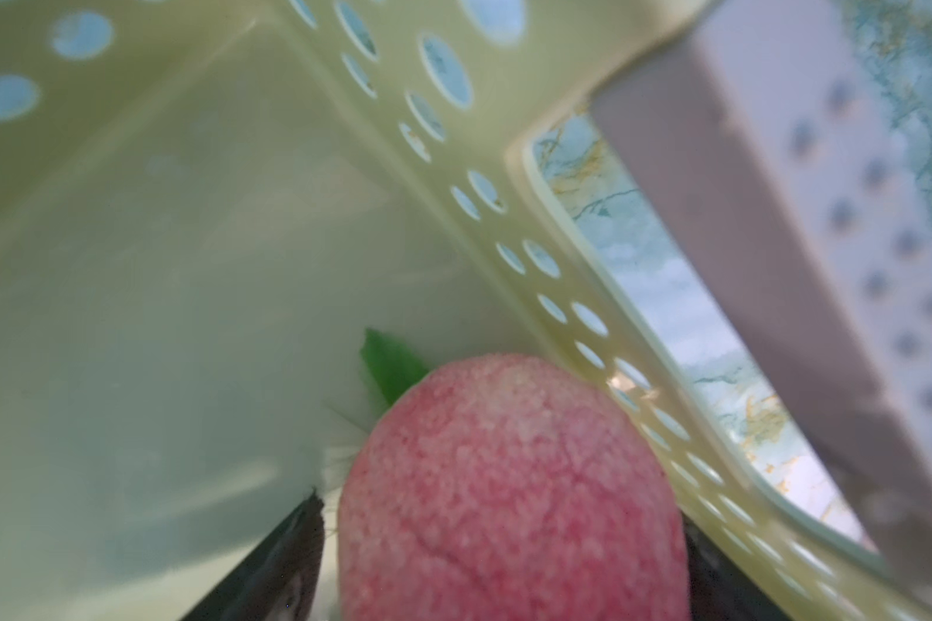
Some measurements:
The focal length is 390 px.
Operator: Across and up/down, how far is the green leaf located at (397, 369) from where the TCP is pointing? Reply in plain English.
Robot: 2.1cm to the left and 2.7cm up to line up with the green leaf located at (397, 369).
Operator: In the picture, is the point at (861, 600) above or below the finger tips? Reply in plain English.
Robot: The point at (861, 600) appears below the finger tips in the picture.
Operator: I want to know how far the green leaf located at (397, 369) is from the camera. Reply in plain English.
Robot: Somewhere near 10.2cm.
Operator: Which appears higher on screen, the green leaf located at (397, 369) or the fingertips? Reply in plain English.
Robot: The green leaf located at (397, 369) is higher in the image.
